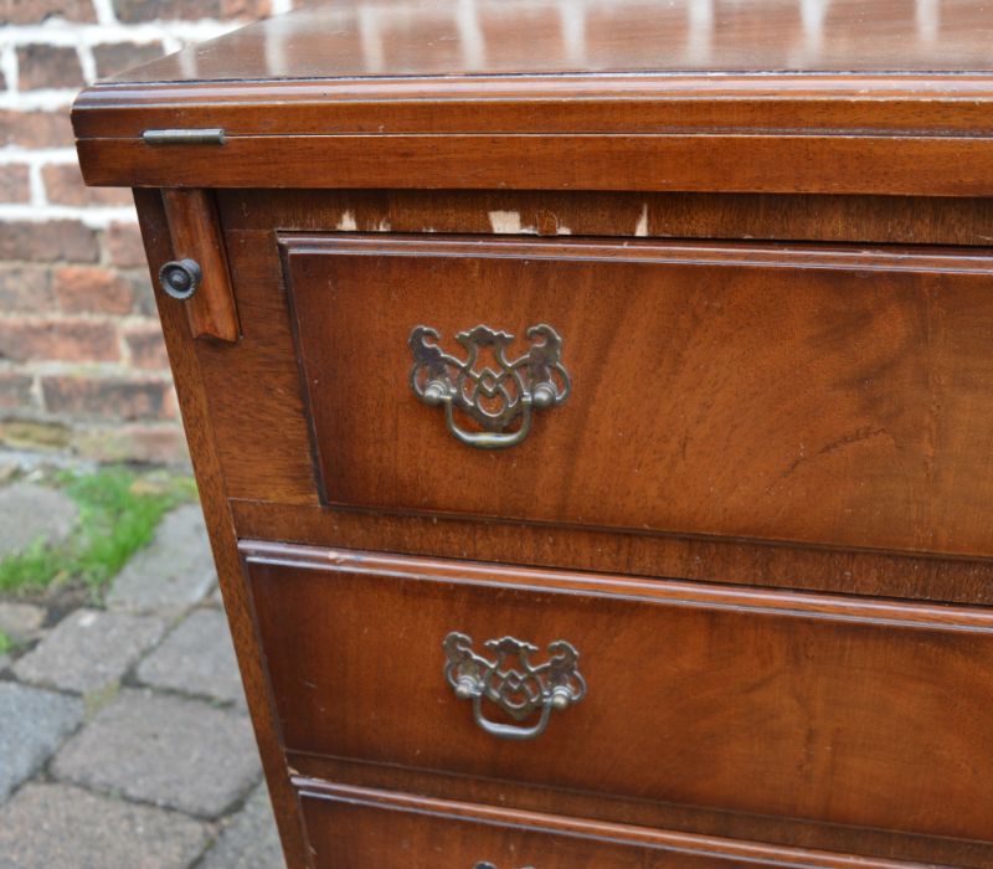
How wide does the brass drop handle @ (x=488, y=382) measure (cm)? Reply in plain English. Side to side, the width of the brass drop handle @ (x=488, y=382) is about 8.1 cm.
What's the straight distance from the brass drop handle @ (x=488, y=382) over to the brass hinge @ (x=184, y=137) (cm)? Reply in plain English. distance from the brass drop handle @ (x=488, y=382) to the brass hinge @ (x=184, y=137) is roughly 19.2 cm
